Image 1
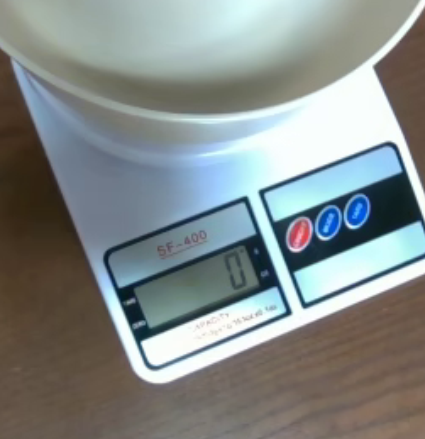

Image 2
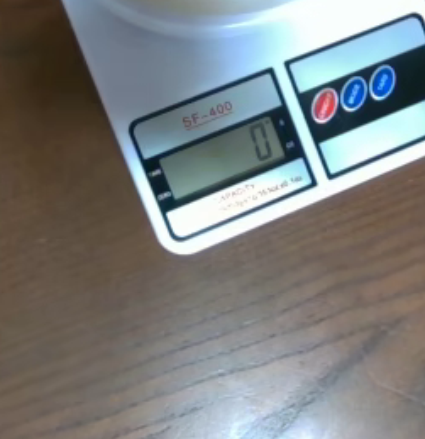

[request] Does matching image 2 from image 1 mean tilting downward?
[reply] Yes
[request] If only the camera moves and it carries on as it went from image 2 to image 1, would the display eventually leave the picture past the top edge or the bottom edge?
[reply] The bottom edge
